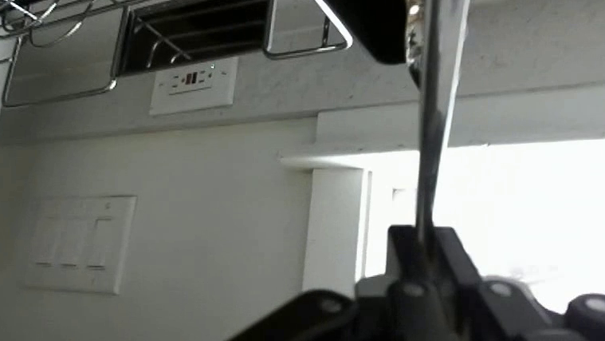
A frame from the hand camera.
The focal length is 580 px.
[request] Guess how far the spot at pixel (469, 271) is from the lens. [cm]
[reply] Roughly 13.6 cm.
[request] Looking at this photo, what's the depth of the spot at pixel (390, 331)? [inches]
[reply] Somewhere near 4.6 in.
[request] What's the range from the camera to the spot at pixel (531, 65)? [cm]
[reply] Looks like 54.9 cm.
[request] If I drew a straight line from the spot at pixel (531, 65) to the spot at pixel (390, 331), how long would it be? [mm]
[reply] Looks like 493 mm.
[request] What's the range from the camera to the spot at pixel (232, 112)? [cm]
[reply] Roughly 69.7 cm.
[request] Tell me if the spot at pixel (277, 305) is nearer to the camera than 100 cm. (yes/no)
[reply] Yes.
